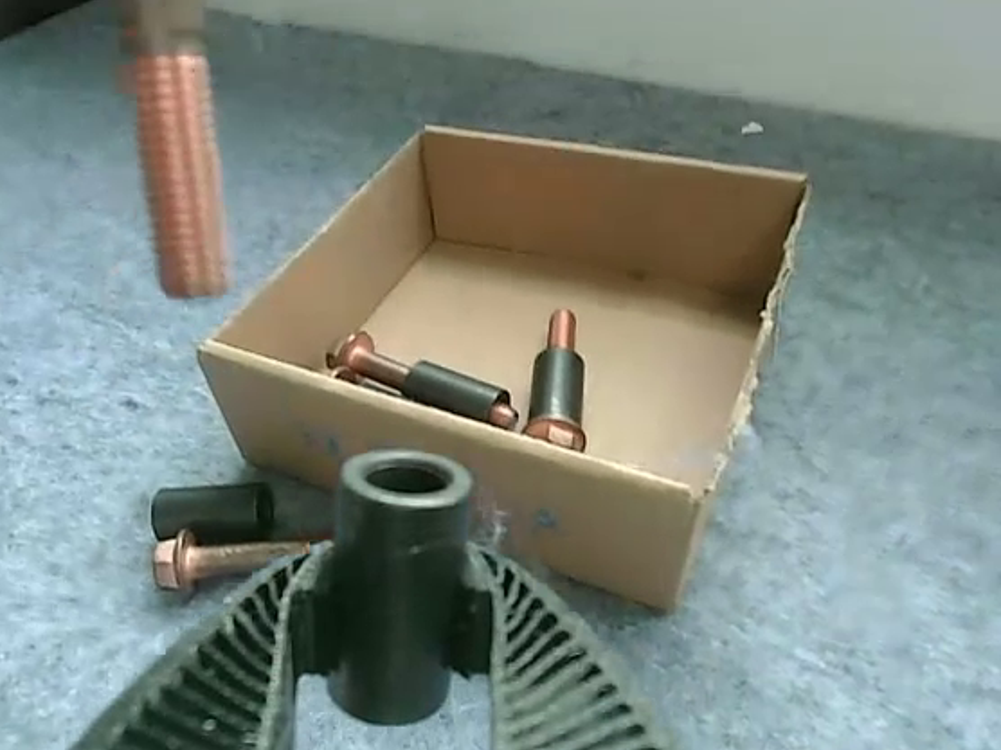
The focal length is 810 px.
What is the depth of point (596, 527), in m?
0.210
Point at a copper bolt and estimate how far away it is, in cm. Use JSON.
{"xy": [162, 9], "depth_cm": 9.6}
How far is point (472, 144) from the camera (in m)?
0.322
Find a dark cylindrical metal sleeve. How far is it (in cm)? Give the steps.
Pixel: (402, 500)
Edges: (378, 721), (410, 451)
Size in pixels = √((410 - 378)² + (721 - 451)²) = 272 px
Real size ≈ 3.9 cm
Depth = focal length × real size / size in pixels = 810 × 3.9 / 272 = 11.6 cm
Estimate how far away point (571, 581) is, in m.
0.233
